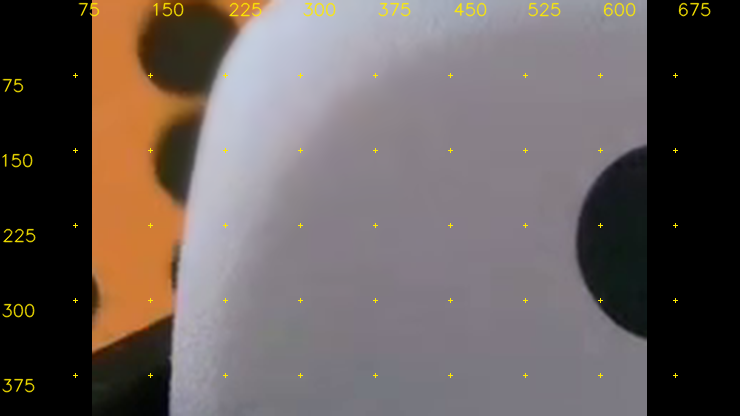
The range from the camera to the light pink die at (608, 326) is 8 centimetres.
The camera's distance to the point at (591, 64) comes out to 8 centimetres.
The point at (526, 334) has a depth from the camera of 8 centimetres.
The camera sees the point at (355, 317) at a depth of 8 centimetres.
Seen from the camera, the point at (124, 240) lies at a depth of 16 centimetres.
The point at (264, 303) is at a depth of 8 centimetres.
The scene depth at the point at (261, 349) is 8 centimetres.
